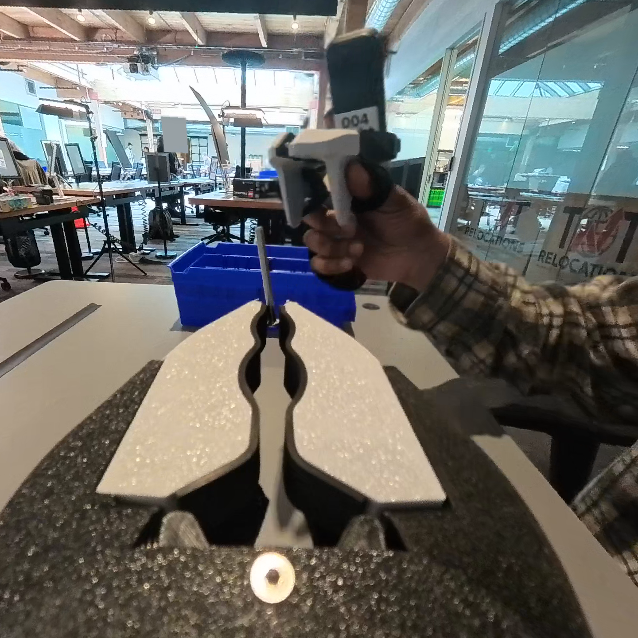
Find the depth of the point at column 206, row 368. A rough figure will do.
~9 cm
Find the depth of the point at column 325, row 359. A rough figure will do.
~10 cm
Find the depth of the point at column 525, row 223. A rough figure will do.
~316 cm
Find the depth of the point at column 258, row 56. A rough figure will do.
~326 cm
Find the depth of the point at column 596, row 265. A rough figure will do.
~254 cm
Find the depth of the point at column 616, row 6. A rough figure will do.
~242 cm
